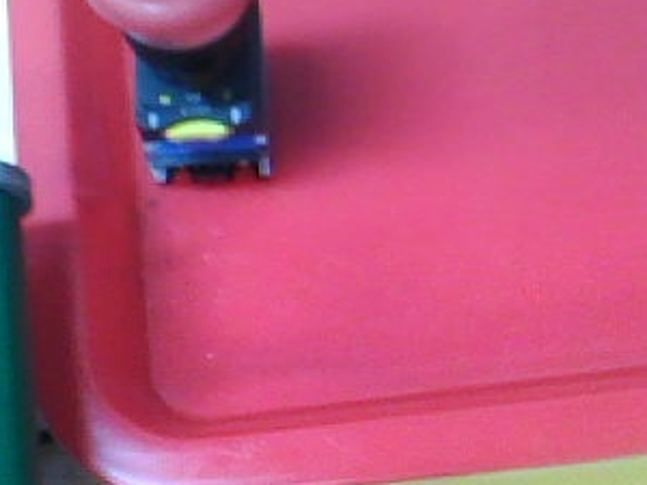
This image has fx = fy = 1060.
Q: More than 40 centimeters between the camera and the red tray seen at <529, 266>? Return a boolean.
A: False
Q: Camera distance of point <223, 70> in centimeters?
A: From the viewpoint of this photo, point <223, 70> is 23.0 centimeters away.
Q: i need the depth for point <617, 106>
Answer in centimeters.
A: From where the picture was taken, point <617, 106> is about 28.1 centimeters away.
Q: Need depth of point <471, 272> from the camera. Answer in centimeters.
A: Along the camera's viewing axis, point <471, 272> is 26.5 centimeters out.
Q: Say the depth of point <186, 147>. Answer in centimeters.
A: The estimated depth of point <186, 147> from the camera is 24.9 centimeters.
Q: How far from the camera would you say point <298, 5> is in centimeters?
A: In this image, the depth of point <298, 5> is roughly 29.3 centimeters.
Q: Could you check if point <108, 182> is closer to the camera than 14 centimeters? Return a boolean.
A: False
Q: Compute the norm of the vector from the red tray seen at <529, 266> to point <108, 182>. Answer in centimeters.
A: A string stretched from the red tray seen at <529, 266> to point <108, 182> would measure 10.4 centimeters.
